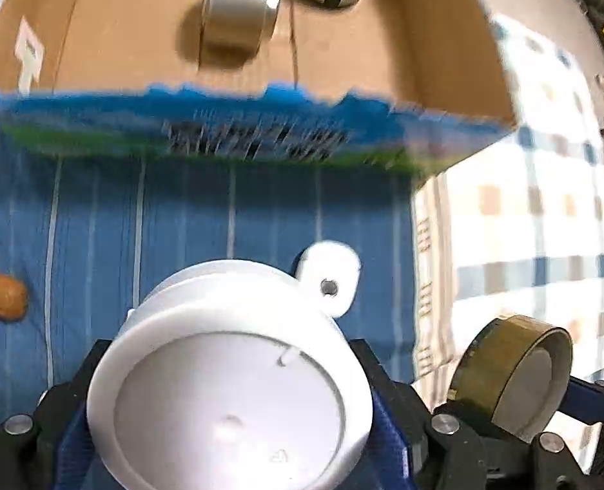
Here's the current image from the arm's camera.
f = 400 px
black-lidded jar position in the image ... No black-lidded jar visible.
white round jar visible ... True.
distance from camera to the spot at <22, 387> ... 0.23m.
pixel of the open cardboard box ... <452, 15>
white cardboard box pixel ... Not in the image.
